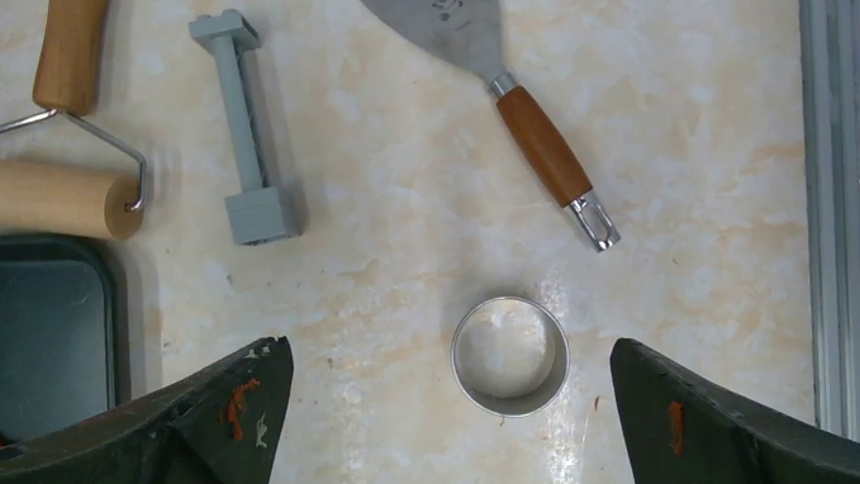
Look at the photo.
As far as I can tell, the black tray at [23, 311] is 0.353 m from the camera.
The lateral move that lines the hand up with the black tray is 0.282 m to the left.
